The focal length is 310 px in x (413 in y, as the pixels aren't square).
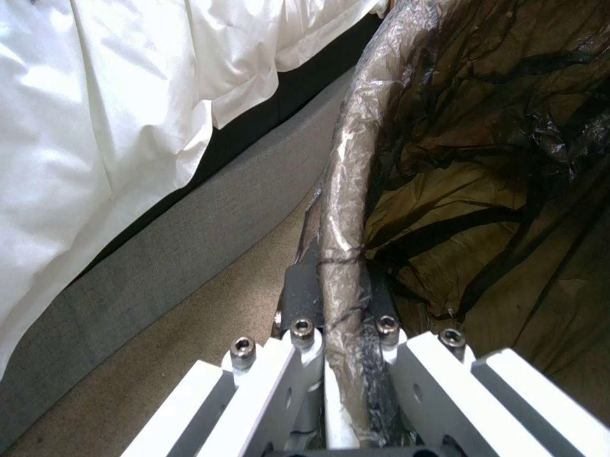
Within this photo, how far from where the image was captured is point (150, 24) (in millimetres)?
346

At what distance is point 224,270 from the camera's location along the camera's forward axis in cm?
69.3

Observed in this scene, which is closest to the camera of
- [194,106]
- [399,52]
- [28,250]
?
[399,52]

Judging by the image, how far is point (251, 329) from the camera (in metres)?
0.60

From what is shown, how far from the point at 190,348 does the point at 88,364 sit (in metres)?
0.16

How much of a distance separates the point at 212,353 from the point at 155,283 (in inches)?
5.61

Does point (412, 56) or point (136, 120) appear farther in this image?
point (136, 120)

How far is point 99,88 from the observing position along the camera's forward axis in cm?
31.3

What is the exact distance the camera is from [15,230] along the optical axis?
27.3cm

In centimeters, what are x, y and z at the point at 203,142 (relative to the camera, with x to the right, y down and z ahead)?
(-13.0, -8.7, 40.1)

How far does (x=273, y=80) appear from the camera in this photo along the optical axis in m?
0.53

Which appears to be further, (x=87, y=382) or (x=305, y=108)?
(x=305, y=108)

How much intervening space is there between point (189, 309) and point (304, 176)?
390 mm

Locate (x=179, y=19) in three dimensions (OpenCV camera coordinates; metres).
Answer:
(-0.150, -0.192, 0.372)

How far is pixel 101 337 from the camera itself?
20.54 inches

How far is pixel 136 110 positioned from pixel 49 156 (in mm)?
87

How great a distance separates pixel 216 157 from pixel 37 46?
0.32 meters

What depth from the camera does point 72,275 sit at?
1.124ft

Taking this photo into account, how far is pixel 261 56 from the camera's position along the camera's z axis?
483 millimetres

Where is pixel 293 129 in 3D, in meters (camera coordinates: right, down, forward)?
(-0.025, -0.185, 0.748)

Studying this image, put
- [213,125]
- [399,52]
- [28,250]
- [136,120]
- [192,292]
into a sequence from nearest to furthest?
[399,52], [28,250], [136,120], [213,125], [192,292]

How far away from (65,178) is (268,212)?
47.6 cm

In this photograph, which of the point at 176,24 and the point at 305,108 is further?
the point at 305,108
